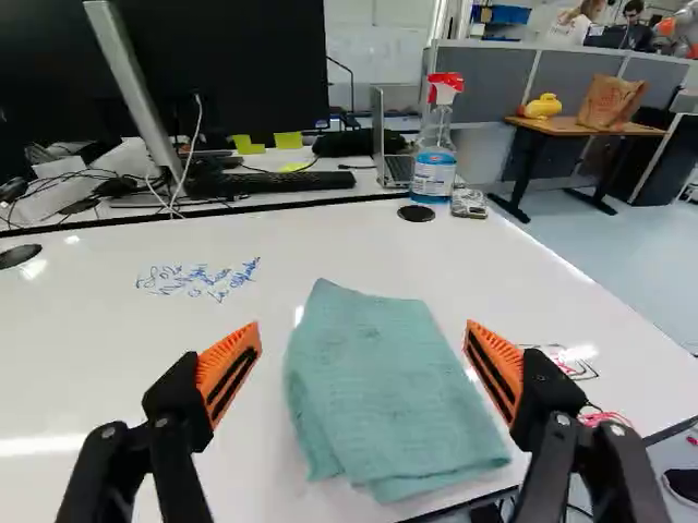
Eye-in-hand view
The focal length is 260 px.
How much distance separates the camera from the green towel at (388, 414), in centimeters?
23.8
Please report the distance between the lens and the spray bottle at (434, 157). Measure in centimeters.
59.7
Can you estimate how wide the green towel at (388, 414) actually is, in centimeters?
18.5
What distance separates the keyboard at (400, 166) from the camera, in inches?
32.4
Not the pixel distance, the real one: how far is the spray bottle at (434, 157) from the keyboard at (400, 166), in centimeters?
24.1
